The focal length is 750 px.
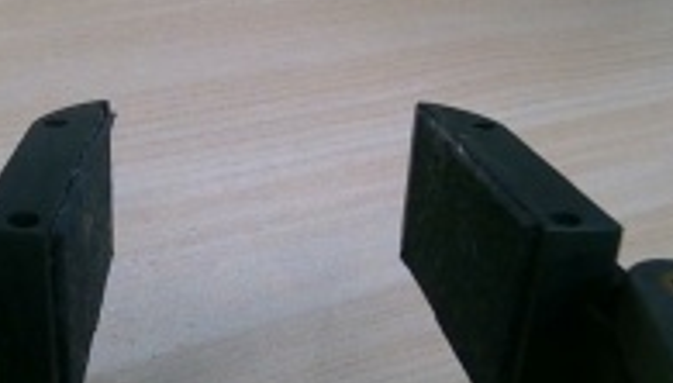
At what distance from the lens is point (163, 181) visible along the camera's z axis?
0.15 metres

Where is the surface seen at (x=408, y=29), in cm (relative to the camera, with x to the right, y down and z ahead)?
(1.8, -4.2, 19.7)

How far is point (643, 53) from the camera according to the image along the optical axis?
0.723ft

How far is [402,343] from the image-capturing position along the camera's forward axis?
14.2 cm

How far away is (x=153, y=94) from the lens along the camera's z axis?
0.16 m

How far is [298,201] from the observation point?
0.15m

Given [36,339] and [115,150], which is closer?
[36,339]

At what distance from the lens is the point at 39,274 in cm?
7.2

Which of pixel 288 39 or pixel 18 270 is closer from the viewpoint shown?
pixel 18 270

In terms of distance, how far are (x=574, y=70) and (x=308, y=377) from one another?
4.66 inches

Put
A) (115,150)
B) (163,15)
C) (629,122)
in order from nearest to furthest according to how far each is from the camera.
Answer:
(115,150) → (163,15) → (629,122)

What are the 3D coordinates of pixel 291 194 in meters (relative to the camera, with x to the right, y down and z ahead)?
(-0.010, 0.001, 0.154)

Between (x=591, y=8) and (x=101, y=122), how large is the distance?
171 millimetres

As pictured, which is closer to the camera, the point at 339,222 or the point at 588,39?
the point at 339,222

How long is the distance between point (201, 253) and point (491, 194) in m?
0.07

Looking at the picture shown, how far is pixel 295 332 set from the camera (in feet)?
0.45

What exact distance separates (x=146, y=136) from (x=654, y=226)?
4.50 inches

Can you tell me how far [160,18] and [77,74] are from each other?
1.07 inches

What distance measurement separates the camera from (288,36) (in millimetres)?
182

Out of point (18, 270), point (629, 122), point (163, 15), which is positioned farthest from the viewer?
point (629, 122)

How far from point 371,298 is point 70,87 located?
75 mm

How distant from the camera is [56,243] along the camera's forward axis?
0.07 metres

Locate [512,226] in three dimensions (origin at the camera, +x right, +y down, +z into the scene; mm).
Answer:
(19, 4, 86)
